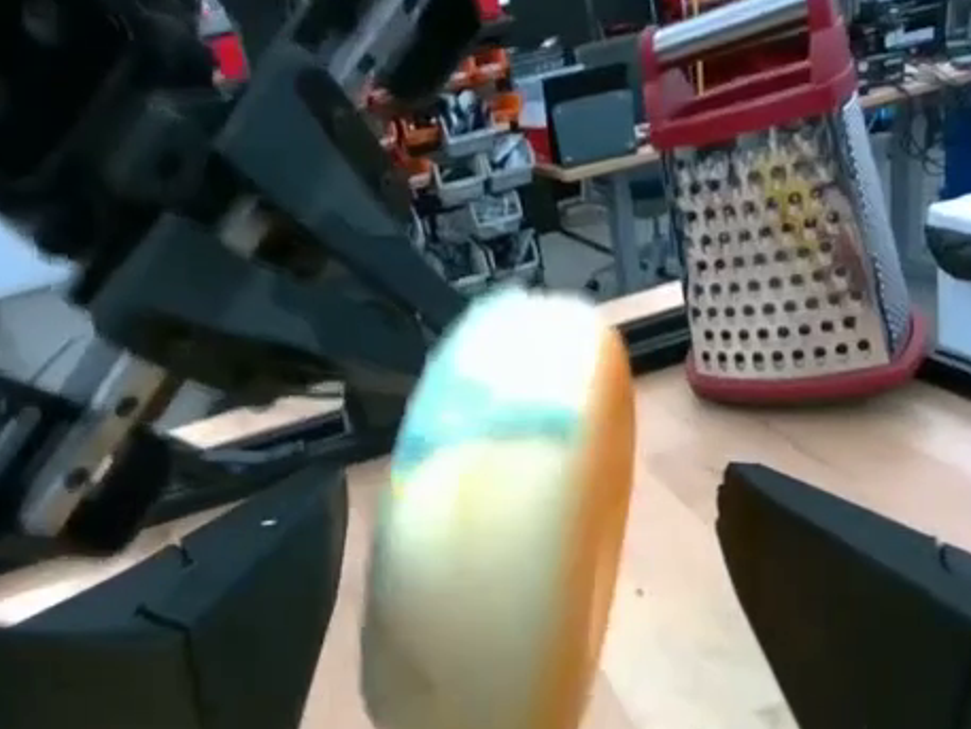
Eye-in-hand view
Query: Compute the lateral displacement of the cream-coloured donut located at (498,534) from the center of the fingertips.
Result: left 6 millimeters
